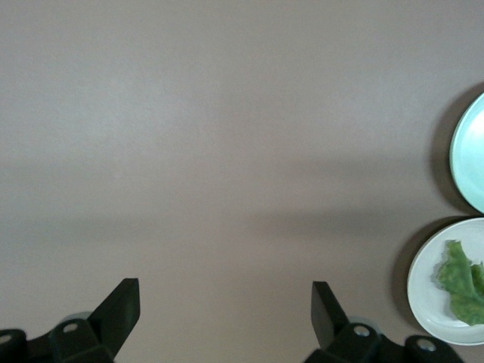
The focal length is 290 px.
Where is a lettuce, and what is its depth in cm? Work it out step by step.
Location: (463, 282)
Edges: (459, 241), (459, 319)
Apparent size = 319 − 241 = 78 px
Actual size ≈ 11.9 cm
Distance = focal length × actual size / apparent size = 290 × 11.9 / 78 = 44.2 cm
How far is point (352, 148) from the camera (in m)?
0.410
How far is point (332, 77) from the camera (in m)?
0.393
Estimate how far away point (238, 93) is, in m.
0.395
